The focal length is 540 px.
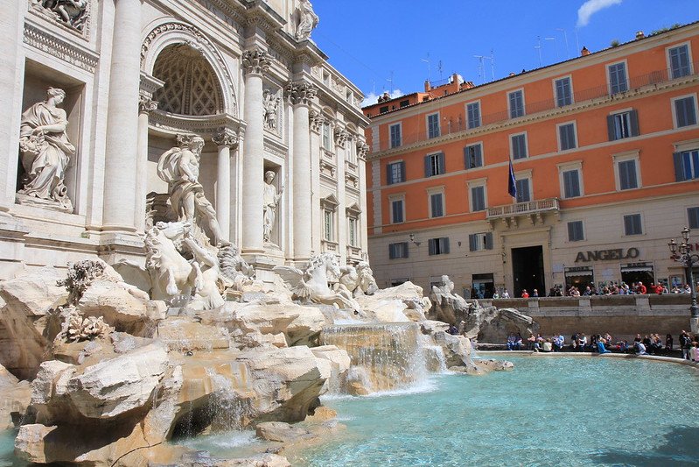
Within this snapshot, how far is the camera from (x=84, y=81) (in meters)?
13.0

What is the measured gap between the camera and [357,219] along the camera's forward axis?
28016 mm

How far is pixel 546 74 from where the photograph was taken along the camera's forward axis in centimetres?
2916

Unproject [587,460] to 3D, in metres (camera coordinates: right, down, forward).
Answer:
(2.67, 2.54, 6.07)

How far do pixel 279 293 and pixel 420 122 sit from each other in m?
21.5

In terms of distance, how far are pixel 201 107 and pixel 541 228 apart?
1827 centimetres

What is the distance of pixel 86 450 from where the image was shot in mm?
5648

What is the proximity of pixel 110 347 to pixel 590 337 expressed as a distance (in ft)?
59.7

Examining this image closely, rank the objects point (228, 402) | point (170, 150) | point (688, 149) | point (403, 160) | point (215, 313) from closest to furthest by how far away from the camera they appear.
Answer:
point (228, 402)
point (215, 313)
point (170, 150)
point (688, 149)
point (403, 160)

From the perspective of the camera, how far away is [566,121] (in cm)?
2833

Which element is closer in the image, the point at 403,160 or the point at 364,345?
the point at 364,345

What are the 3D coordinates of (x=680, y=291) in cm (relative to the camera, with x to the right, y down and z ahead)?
(1328, 232, 2173)

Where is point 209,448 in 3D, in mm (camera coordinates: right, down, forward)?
(-1677, 2567, 6480)

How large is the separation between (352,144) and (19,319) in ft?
69.6

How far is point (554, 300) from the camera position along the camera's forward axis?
22.2 meters

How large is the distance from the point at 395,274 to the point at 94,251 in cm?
2248

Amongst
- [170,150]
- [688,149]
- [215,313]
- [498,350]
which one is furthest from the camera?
[688,149]

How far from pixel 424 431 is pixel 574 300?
644 inches

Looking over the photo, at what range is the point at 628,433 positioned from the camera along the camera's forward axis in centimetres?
726

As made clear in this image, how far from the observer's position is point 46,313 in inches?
340

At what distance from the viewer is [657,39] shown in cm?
2598

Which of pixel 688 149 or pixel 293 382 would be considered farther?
pixel 688 149

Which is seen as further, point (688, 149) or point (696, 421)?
point (688, 149)
